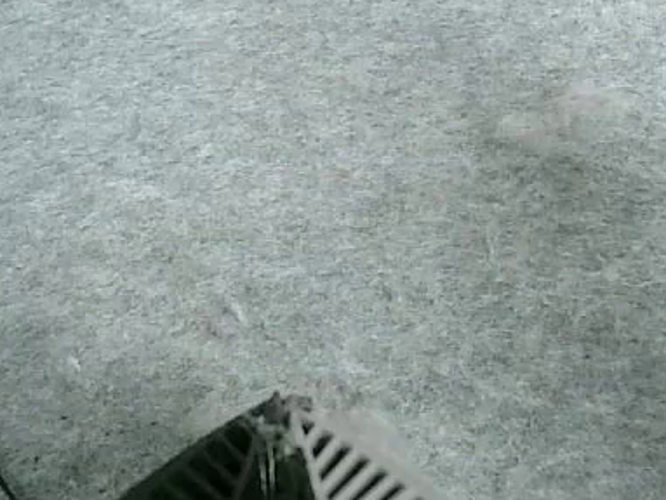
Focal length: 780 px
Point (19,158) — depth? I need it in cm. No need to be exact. Point (19,158) sits about 32 cm away.
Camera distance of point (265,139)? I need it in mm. About 323 mm from the camera.
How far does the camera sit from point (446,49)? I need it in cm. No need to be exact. Point (446,49) sits about 36 cm away.
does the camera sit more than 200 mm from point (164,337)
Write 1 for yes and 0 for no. 1
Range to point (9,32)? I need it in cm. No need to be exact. Maybe 39 cm.
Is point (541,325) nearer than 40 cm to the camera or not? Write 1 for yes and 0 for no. 1
